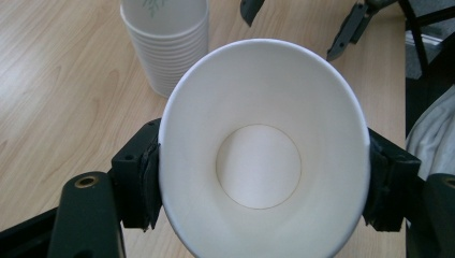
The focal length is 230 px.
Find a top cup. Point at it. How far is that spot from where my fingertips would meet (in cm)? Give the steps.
Where the fingertips would meet: at (247, 144), depth ≈ 11.4 cm
Top cup: at (164, 19), depth ≈ 17.0 cm
Forward = object depth - fingertip depth = 17.0 - 11.4 = 5.6 cm
Right of the fingertips ≈ -5.5 cm
Down from the fingertips ≈ -8.7 cm
Straight-line distance = √(forward² + right² + down²) = √(5.6² + (-5.5)² + (-8.7)²) = 11.7 cm
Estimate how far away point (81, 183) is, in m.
0.067
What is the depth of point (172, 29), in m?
0.178
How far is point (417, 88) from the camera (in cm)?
35.7
